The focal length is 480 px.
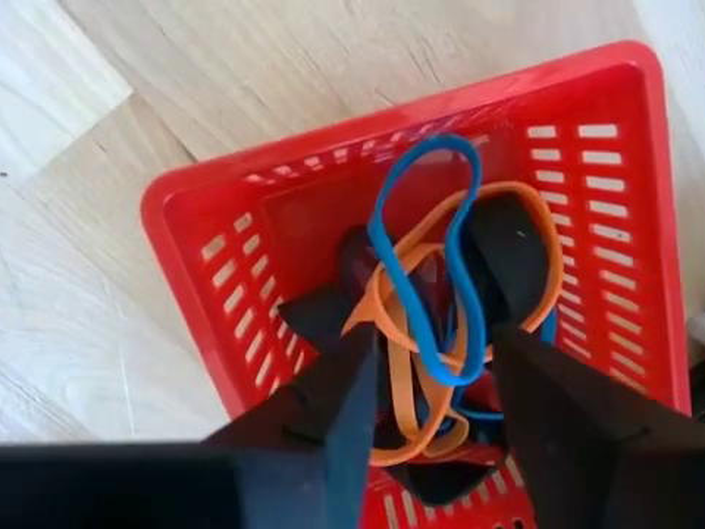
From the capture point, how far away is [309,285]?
0.162 m

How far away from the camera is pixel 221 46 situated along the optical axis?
0.142 metres

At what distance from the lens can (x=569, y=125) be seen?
12.6 centimetres

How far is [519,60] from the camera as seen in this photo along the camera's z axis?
147mm

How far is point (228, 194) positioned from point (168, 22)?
0.058 metres

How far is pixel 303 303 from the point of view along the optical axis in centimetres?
14.3

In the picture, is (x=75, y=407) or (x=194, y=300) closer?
(x=194, y=300)

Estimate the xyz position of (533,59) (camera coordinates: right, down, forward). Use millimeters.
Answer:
(58, -66, 147)

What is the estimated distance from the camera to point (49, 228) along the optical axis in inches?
6.10

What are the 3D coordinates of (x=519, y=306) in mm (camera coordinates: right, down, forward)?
(51, 13, 142)

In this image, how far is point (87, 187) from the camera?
152mm

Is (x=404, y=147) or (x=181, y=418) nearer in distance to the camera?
(x=404, y=147)

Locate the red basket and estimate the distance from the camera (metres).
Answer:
[282,221], 0.156 metres

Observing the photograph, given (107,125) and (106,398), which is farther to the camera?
(106,398)

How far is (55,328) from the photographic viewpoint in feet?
0.540

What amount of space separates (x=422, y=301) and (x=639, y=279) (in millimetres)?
58

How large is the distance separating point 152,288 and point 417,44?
11.5cm

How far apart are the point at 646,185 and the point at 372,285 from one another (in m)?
0.073
